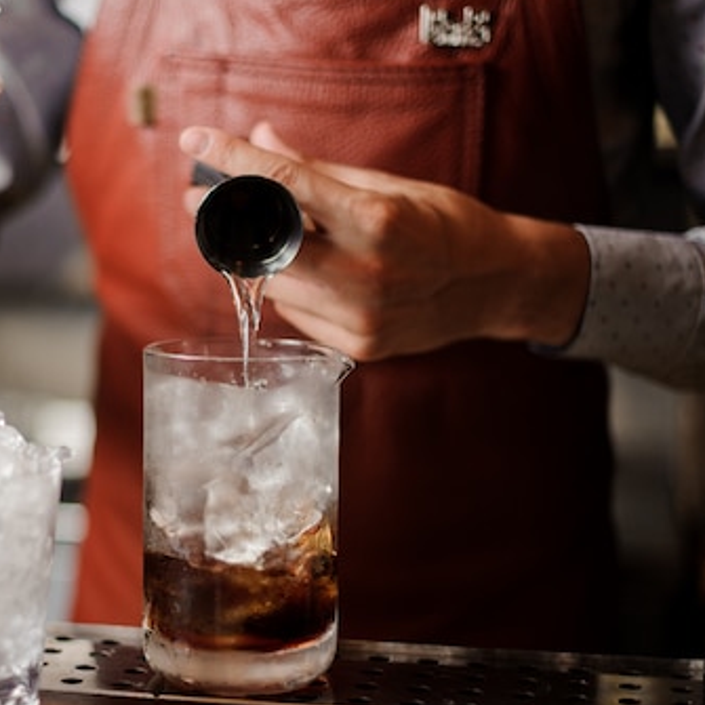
the shirt cuff at (640, 299) broader than 10 cm
True or false?
false
Planning a pinch grasp on the black jigger at (249, 226): how wide is it in cm? No need to be exact. Just the number.
4
